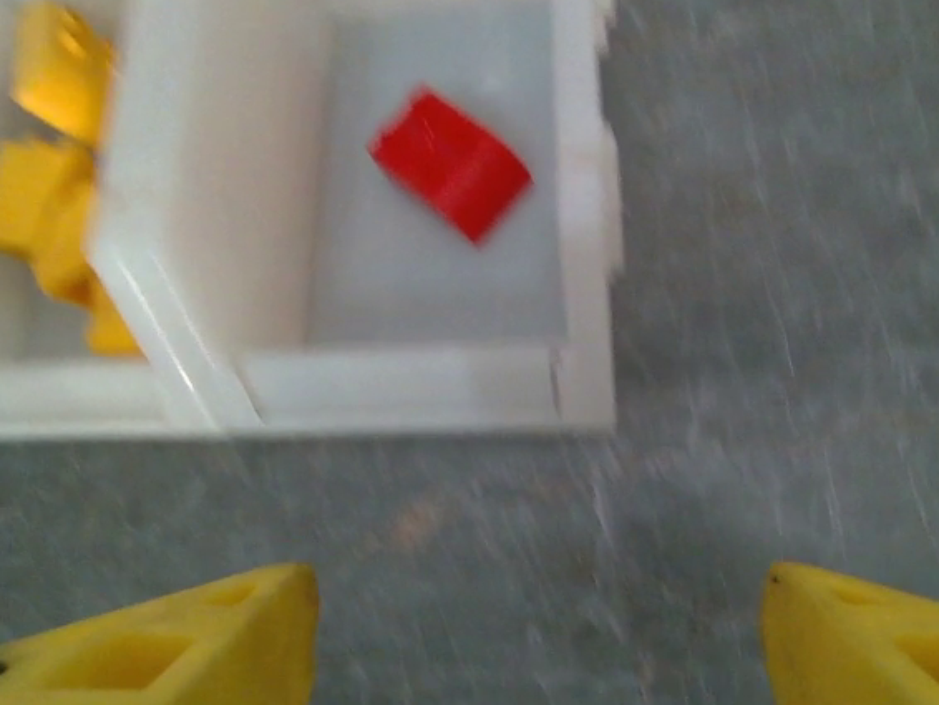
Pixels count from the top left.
What's the spacing between the jaw tips and the red lego seen at (450, 165) in cm?
16.1
